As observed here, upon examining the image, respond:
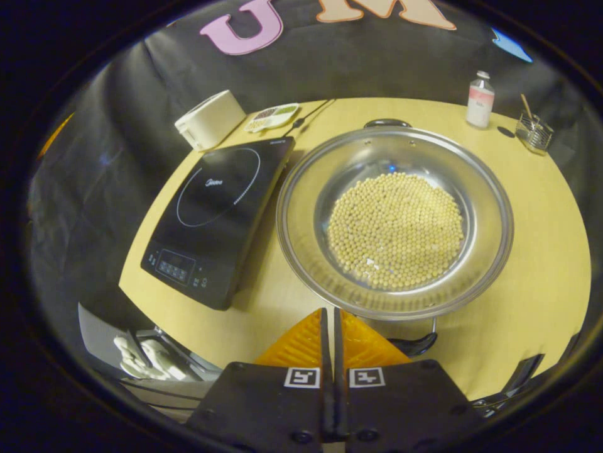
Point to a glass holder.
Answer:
(533, 134)

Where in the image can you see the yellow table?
(541, 251)

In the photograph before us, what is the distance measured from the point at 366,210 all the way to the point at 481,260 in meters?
0.160

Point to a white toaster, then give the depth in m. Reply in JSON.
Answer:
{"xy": [209, 117], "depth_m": 0.465}

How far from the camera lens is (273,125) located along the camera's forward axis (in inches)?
18.54

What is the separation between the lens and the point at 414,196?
0.779 ft

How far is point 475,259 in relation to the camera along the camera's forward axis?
0.511 ft

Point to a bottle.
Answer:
(480, 99)

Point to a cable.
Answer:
[298,124]

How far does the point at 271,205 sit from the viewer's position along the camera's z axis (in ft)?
1.062

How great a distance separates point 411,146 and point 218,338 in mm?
412

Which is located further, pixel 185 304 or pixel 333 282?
pixel 185 304

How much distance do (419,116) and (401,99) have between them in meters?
0.140

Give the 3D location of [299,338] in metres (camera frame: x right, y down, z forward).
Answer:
(-0.003, 0.072, 0.099)

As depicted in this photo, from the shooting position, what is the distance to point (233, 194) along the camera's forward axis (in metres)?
0.292

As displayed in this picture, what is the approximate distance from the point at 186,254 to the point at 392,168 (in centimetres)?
33.0

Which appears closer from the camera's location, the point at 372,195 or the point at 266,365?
the point at 266,365

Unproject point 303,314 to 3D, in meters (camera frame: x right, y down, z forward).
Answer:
(0.000, 0.119, 0.221)

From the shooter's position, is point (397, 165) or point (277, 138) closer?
point (397, 165)

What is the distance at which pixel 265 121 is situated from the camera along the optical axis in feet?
1.646

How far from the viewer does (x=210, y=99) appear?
46.6cm

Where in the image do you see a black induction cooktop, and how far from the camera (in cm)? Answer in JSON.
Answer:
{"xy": [217, 214], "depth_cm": 27.9}

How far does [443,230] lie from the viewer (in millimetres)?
204
